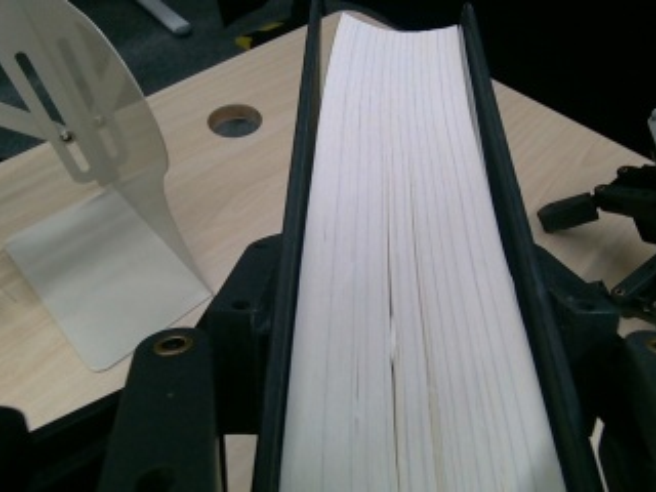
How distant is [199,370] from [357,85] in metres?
0.098

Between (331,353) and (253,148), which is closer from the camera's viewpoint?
(331,353)

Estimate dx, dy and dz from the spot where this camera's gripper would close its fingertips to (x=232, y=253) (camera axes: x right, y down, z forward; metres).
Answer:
(-0.084, -0.002, 0.213)

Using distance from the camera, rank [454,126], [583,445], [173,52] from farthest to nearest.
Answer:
[173,52] > [454,126] > [583,445]

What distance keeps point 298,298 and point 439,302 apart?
0.025 meters

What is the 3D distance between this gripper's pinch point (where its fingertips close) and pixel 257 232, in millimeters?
236

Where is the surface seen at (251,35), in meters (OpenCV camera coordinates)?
(-0.275, -0.761, 1.621)

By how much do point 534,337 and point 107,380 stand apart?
10.40 inches

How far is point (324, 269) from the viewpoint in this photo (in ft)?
0.277

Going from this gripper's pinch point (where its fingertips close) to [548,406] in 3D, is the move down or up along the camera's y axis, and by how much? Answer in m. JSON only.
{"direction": "down", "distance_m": 0.017}

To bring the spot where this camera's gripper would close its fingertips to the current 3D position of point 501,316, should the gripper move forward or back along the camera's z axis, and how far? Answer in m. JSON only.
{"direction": "back", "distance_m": 0.037}

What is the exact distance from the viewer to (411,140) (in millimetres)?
110

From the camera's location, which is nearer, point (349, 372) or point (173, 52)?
point (349, 372)

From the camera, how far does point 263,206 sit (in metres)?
0.354

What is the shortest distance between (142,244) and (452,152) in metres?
0.276

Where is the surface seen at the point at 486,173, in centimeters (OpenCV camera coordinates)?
(3.6, -1.6, 9.8)

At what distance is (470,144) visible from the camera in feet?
0.353

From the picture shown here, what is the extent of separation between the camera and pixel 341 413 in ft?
0.224

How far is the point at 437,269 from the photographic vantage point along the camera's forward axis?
8.4 cm

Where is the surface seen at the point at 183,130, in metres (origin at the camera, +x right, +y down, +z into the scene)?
(-0.129, -0.104, 0.406)

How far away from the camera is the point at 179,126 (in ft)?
1.344

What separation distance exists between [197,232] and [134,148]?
10.4cm

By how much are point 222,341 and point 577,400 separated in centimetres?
5.5

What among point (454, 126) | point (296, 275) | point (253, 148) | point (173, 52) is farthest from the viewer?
point (173, 52)

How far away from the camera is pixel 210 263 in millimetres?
320

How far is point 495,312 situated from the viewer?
77 mm

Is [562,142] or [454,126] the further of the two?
[562,142]
